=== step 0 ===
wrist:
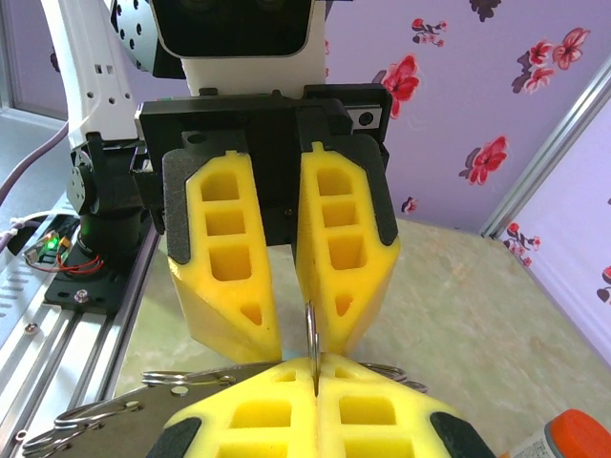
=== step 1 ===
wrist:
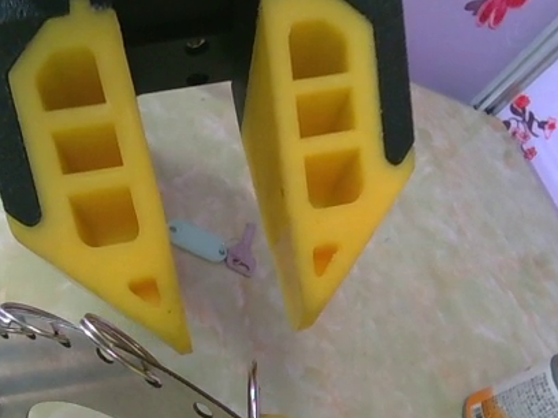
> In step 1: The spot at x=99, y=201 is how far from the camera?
94 millimetres
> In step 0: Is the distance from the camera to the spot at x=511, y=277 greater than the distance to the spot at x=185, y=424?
Yes
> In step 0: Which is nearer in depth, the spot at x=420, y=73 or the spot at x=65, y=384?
The spot at x=65, y=384
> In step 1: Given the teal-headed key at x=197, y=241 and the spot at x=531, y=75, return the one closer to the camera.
The teal-headed key at x=197, y=241
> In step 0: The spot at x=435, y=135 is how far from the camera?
757 millimetres
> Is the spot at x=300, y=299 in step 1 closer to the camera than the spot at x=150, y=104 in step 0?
Yes
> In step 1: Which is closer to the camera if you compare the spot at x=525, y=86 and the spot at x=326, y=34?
The spot at x=326, y=34
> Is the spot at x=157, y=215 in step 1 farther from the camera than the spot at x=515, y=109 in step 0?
No
